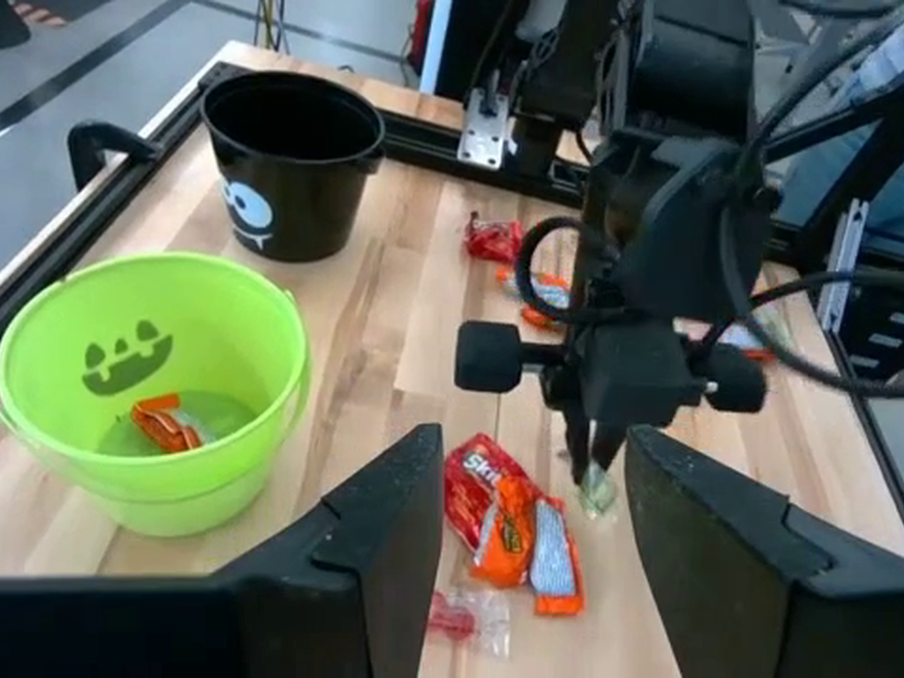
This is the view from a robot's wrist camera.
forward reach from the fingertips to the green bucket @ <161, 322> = 11in.
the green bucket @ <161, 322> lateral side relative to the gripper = Left.
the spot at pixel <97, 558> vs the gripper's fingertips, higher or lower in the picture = Lower.
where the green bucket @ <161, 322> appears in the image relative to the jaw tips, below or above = Above.
